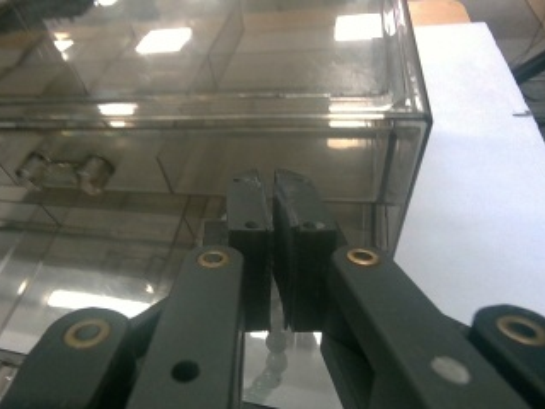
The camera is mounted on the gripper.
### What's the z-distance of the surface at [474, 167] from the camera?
23.1 cm

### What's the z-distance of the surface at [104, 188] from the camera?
12.5 cm

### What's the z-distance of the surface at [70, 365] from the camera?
5.0 cm

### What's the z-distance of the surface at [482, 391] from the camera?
4.8 cm

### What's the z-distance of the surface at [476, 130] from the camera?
25.2 cm

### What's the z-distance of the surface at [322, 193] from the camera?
12.4 cm

